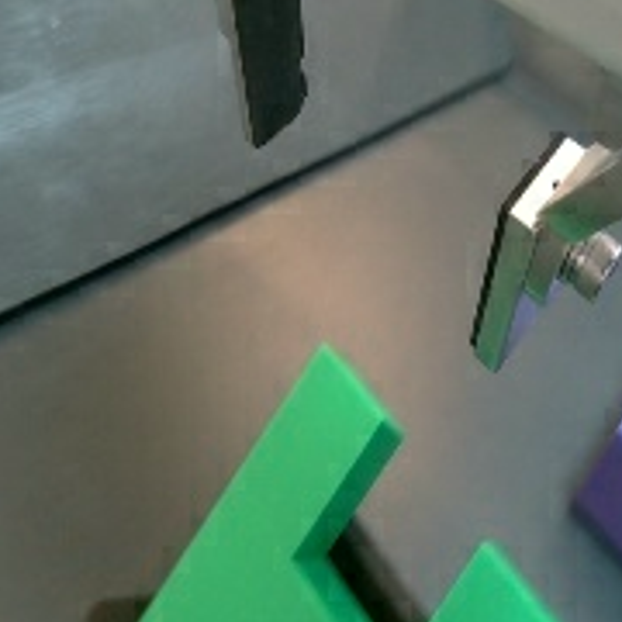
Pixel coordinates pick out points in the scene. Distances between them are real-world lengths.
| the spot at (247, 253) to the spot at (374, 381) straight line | 10.3 cm |
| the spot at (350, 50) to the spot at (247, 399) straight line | 23.9 cm |
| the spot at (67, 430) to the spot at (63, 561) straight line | 5.0 cm |
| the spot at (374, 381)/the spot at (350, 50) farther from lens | the spot at (350, 50) |
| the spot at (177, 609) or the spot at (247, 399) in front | the spot at (177, 609) |
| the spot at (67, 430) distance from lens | 26.0 cm |
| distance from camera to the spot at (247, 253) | 34.2 cm |
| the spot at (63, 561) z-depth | 22.7 cm |
